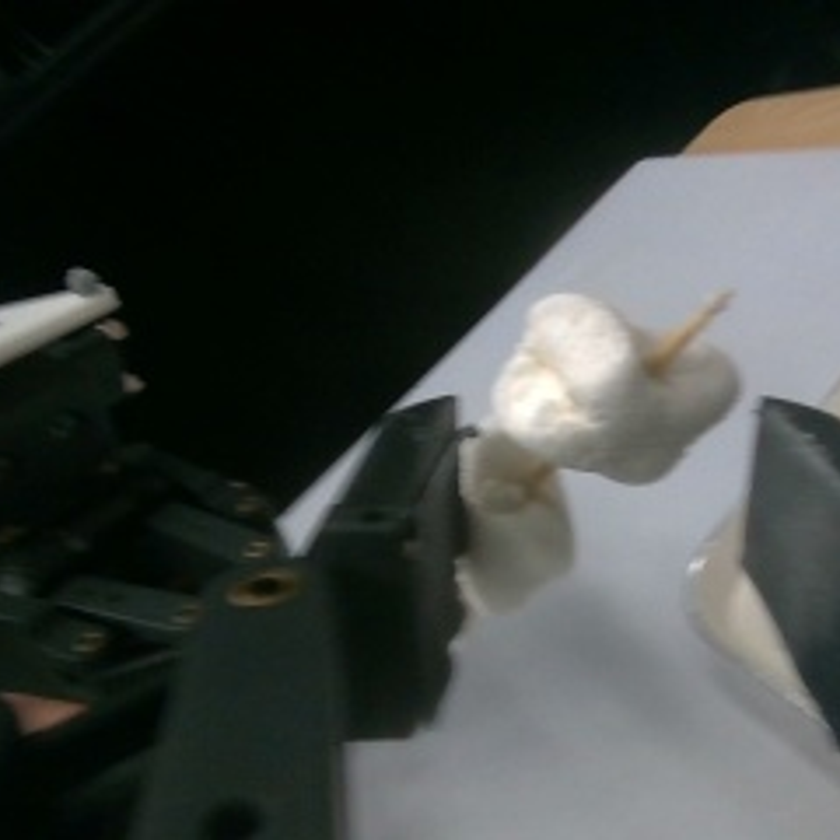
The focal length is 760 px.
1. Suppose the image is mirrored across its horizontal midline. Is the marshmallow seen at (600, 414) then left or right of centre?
right
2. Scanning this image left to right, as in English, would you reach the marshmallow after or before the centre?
after
